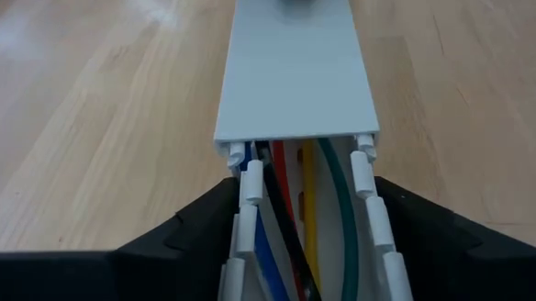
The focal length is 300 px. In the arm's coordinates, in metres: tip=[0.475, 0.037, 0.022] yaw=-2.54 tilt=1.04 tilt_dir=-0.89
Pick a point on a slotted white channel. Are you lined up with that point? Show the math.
Slotted white channel: at (379, 224)
Where the gripper would land if lowered vertically: (308, 190)
Offset right in the picture: about 0.019 m
Offset up in the picture: about -0.022 m
Picture right, in the arm's axes = (cos(yaw), sin(yaw)) = (cos(-2.54), sin(-2.54)) = (-0.824, -0.566)
Picture up, in the arm's axes = (-sin(yaw), cos(yaw)) = (0.566, -0.824)
Move = offset right * picture right + offset up * picture up = 0.019 * (-0.824, -0.566) + (-0.022) * (0.566, -0.824) = (-0.028, 0.007) m
New position = tip + move = (0.475, 0.037) + (-0.028, 0.007) = (0.447, 0.044) m
Distance to move = sqrt((-0.028)^2 + 0.007^2) = 0.029 m
Lined up (within 0.02 m)? 0.029 >= 0.02, so no
